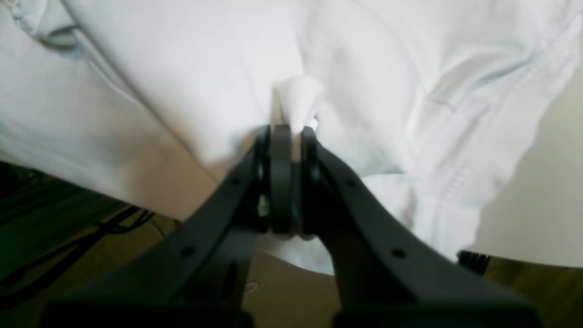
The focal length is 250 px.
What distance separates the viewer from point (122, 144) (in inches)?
6.28

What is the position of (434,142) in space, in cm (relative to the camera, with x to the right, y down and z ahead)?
(9.1, -1.4, 15.9)

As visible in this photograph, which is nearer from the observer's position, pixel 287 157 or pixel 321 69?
pixel 287 157

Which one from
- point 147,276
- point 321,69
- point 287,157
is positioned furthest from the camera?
point 321,69

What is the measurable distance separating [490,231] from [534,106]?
0.298 feet

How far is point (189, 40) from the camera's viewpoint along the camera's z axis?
125 mm

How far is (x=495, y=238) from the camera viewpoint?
0.603 feet

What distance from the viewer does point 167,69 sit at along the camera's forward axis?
0.12 meters

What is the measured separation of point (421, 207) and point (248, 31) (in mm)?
155

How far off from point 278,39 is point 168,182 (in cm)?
11.4

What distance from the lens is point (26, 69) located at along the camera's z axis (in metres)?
0.15

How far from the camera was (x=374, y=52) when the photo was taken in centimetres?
13.3

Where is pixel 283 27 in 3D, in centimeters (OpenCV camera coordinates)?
(-0.4, -7.3, 13.2)

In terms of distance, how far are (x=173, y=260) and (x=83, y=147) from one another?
0.15m

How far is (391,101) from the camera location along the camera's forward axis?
13.5 cm

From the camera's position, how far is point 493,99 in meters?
0.16

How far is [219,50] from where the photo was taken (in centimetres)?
12.7

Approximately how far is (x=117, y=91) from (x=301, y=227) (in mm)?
139

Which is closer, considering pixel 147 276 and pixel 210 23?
pixel 147 276

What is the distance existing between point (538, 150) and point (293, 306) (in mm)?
1102

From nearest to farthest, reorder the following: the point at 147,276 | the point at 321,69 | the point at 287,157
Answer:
the point at 147,276 < the point at 287,157 < the point at 321,69

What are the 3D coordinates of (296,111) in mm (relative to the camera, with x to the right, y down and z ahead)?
(2, -25, 118)
